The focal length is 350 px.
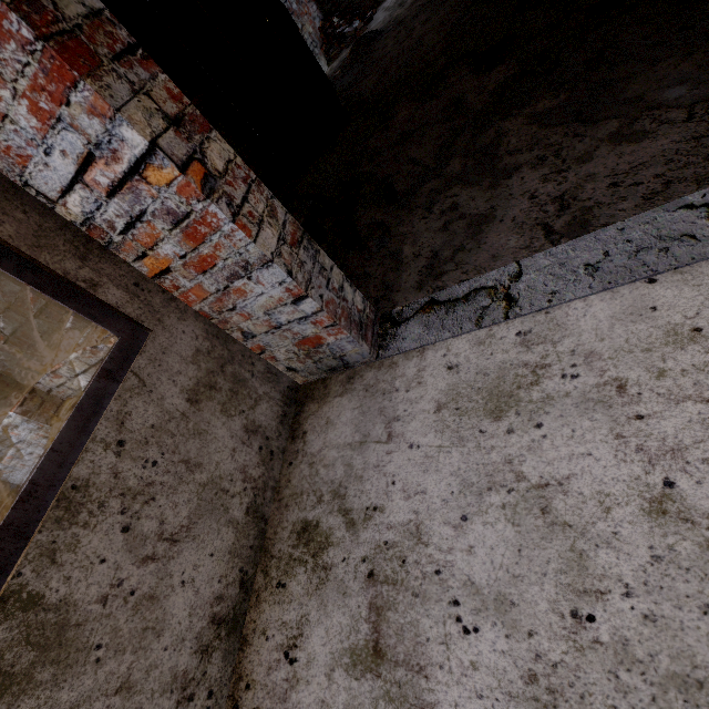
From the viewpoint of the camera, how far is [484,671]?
888 mm

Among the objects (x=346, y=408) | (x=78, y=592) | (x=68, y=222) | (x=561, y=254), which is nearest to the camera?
(x=78, y=592)

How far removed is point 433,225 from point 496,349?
101 cm

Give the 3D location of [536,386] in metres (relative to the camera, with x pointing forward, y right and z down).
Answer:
(1.20, 0.62, 0.11)

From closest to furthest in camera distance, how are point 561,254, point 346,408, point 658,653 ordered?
1. point 658,653
2. point 561,254
3. point 346,408

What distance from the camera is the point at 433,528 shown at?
1147 mm

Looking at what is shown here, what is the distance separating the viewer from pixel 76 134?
1003 mm

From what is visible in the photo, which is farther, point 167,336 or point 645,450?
point 167,336

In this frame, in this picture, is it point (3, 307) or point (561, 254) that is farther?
point (3, 307)

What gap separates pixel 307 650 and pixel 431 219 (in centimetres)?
210

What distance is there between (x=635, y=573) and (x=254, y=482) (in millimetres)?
1338

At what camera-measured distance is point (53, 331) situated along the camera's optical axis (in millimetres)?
1850

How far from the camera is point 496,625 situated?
3.03ft

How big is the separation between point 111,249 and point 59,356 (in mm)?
1137

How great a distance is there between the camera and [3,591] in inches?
35.3

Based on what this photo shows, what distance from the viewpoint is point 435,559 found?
109 cm

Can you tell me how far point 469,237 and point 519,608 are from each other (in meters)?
1.55

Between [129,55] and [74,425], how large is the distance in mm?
1118

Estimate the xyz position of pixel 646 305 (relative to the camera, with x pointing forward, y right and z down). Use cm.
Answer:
(113, 93, -16)

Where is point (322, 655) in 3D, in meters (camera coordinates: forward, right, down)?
(1.14, -0.10, 0.97)

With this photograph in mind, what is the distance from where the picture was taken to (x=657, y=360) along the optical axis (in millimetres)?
1031

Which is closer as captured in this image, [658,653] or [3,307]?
[658,653]

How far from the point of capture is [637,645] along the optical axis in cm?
77
